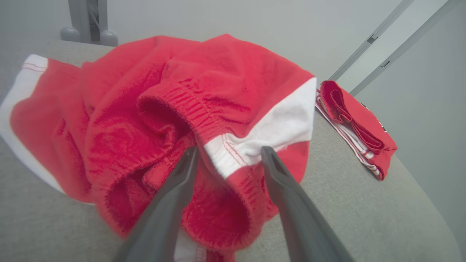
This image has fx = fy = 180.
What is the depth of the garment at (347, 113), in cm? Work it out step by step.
Actual size ~ 18.3 cm
Edge pixels: (322, 82), (389, 165)
Apparent size = sqrt((389 - 322)**2 + (165 - 82)**2) = 107 px
Distance from the camera = focal length * actual size / apparent size = 180 * 18.3 / 107 = 30.8 cm
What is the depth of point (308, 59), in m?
0.78
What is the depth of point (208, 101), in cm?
10.5
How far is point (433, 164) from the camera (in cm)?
62.5
